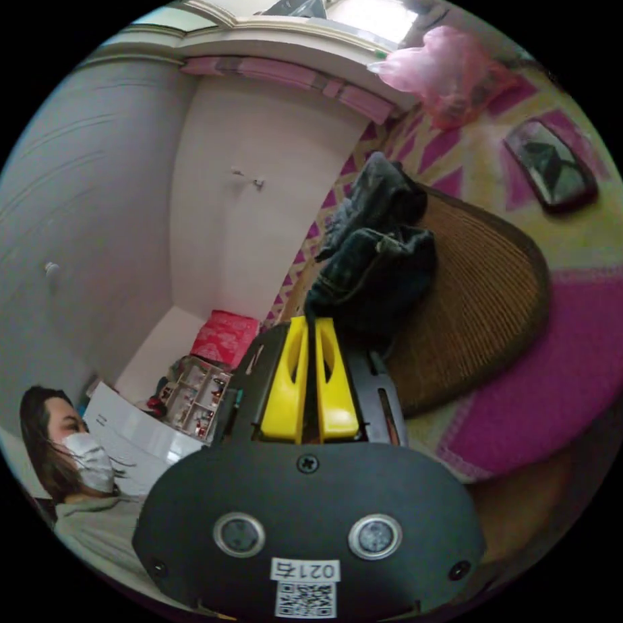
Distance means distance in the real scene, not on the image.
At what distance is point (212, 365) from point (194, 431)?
1.23 meters

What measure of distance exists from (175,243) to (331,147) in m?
2.74

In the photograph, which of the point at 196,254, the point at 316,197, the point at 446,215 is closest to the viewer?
the point at 446,215

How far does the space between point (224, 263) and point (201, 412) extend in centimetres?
253.6

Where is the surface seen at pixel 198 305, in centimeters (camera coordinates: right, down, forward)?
(-227.3, -12.6, 351.1)

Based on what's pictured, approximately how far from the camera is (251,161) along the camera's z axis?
1836 mm

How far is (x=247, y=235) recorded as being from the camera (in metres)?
2.49

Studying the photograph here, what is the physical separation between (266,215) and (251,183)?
0.47 meters

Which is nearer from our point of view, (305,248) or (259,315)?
(305,248)

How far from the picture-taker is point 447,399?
18.6 centimetres

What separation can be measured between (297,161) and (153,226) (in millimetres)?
2267

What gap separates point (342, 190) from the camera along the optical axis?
1.89 m

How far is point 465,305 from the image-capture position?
0.715 feet

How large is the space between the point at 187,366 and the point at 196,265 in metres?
1.78

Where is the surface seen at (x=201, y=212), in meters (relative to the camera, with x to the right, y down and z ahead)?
(-1.562, -1.416, 2.298)

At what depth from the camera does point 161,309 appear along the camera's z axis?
10.467 feet

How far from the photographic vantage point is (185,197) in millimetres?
2147

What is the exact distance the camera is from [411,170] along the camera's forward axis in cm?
57.3

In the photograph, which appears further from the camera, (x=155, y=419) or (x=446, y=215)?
(x=155, y=419)

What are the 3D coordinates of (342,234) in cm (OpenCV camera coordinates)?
(9.7, -23.8, 57.2)

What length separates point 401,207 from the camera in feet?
1.41

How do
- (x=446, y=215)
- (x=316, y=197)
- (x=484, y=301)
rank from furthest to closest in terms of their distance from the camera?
(x=316, y=197)
(x=446, y=215)
(x=484, y=301)

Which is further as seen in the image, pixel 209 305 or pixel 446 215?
pixel 209 305
